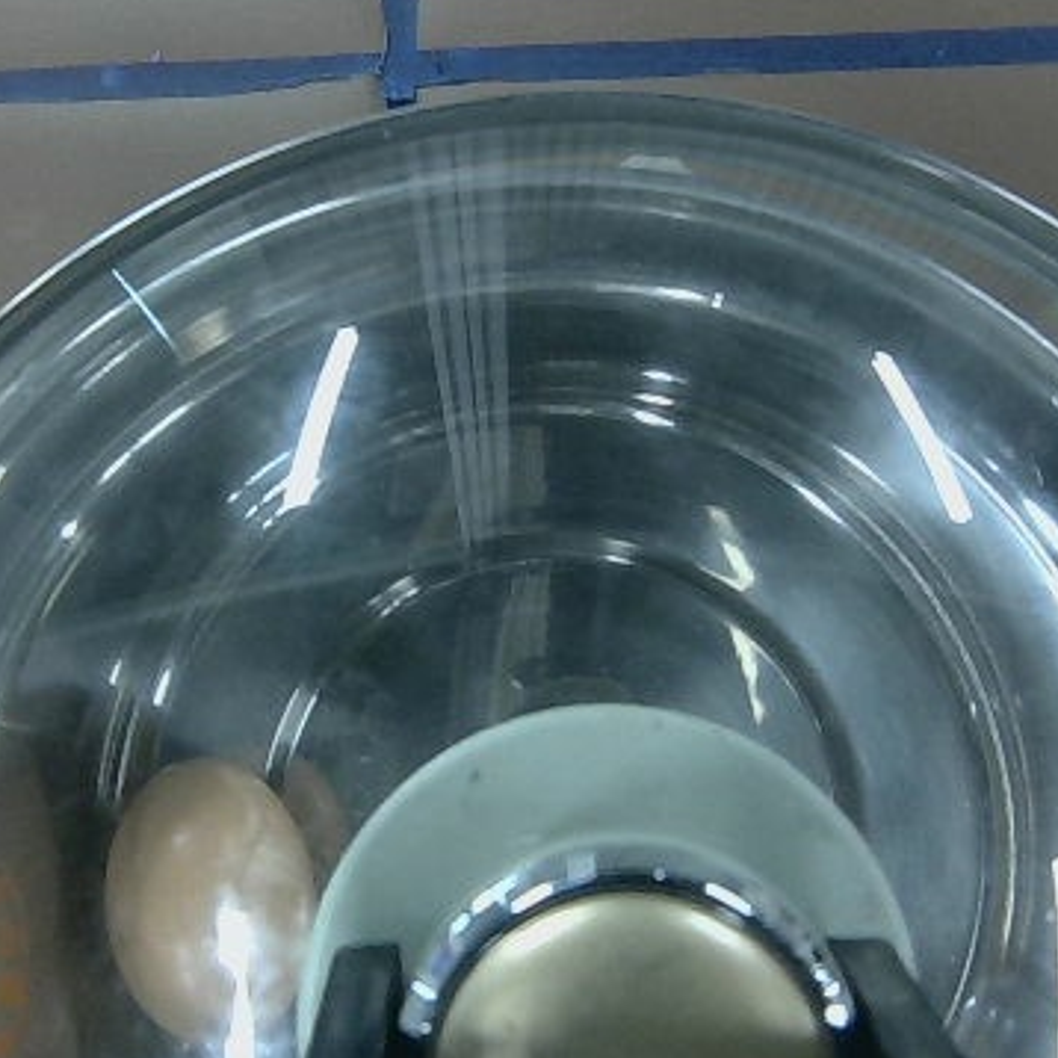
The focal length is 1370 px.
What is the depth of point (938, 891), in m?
0.22
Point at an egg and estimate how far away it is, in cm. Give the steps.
Pixel: (211, 899)
Edge pixels: (209, 760), (209, 1038)
Size in pixels = 1038 − 760 = 278 px
Actual size ≈ 4.4 cm
Depth = focal length × actual size ÷ size in pixels = 1370 × 4.4 ÷ 278 = 21.7 cm
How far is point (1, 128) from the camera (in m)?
0.37
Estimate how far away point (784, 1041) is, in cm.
13.4
